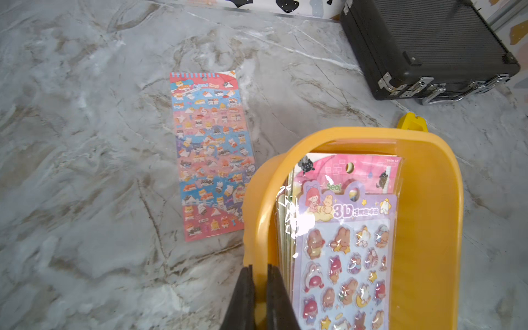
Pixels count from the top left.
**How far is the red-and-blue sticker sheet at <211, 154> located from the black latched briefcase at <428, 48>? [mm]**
Roughly 384 millimeters.

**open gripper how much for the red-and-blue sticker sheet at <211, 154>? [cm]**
Roughly 9.2 centimeters.

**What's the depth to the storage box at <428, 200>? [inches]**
Roughly 5.5 inches.

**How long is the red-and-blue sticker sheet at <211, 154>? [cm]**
Roughly 21.2 centimeters.

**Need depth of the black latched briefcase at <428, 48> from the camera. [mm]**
Roughly 304 millimeters.

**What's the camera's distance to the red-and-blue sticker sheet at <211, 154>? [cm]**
Roughly 23.3 centimeters.

